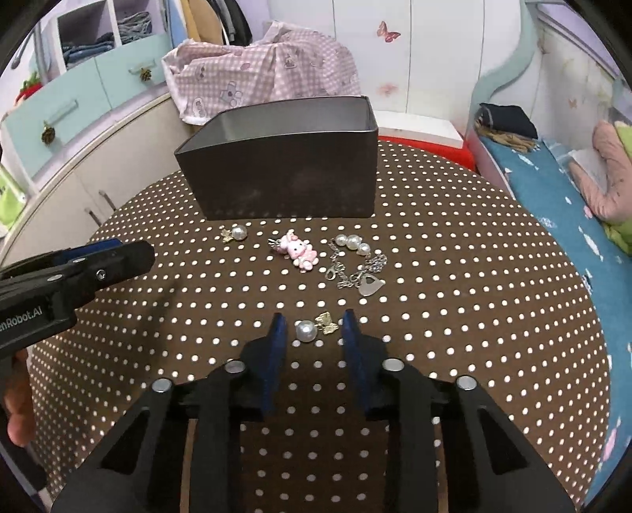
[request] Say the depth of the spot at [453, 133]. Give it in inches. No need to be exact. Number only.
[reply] 38
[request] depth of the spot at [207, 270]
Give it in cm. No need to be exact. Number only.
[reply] 16
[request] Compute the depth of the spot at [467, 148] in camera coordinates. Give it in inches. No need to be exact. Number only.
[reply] 37
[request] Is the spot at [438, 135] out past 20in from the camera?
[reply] Yes.
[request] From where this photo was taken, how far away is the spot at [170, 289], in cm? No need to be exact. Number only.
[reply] 16
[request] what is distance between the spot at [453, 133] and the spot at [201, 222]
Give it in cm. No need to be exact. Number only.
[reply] 127
